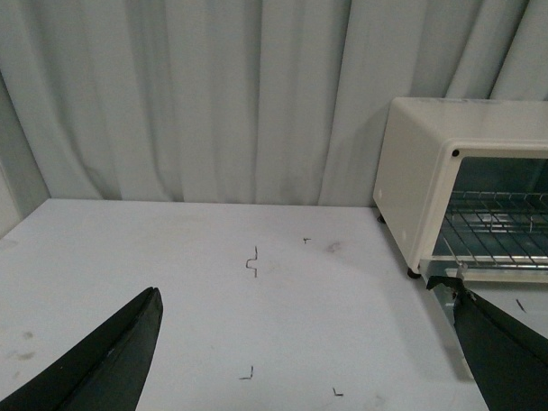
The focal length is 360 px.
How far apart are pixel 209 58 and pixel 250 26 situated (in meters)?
0.07

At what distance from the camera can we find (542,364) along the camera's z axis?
72mm

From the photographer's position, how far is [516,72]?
0.52 m

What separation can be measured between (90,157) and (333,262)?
1.440 feet

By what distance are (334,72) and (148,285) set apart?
39.6cm

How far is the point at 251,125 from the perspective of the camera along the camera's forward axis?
56.6cm

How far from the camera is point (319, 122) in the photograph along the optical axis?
1.838ft

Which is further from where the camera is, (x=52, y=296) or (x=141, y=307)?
(x=52, y=296)

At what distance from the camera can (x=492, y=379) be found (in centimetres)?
8.5

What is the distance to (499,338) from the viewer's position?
0.08m

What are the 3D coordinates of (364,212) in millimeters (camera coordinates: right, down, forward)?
(162, 12, 648)

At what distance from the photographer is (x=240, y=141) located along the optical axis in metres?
0.58

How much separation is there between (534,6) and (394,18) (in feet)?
0.58

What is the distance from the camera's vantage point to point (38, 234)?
56.5 cm

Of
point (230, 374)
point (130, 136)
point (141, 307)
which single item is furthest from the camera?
point (130, 136)

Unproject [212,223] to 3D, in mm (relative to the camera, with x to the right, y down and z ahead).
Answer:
(-103, 31, 601)

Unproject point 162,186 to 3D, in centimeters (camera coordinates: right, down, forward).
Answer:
(-19.5, -3.4, 62.8)

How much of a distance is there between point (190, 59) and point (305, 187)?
270 millimetres

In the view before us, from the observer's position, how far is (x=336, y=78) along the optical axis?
52.8cm

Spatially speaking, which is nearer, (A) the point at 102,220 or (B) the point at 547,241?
(B) the point at 547,241

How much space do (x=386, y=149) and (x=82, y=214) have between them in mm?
520

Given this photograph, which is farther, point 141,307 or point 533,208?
point 533,208

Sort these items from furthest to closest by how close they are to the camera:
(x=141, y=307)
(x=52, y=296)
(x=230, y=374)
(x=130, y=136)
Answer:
(x=130, y=136) → (x=52, y=296) → (x=230, y=374) → (x=141, y=307)
